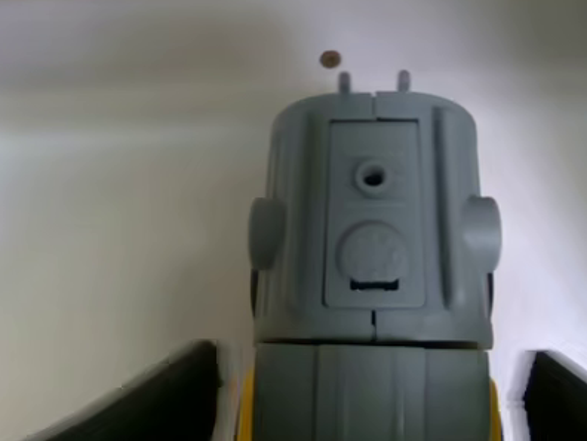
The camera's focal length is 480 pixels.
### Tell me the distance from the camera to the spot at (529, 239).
5.8 in

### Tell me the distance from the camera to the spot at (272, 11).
7.5 in

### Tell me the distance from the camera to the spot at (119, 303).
6.2 in

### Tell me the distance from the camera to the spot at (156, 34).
7.6 in

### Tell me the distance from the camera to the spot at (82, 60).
7.5 in

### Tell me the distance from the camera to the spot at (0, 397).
5.9 in

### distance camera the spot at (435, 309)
3.1 in

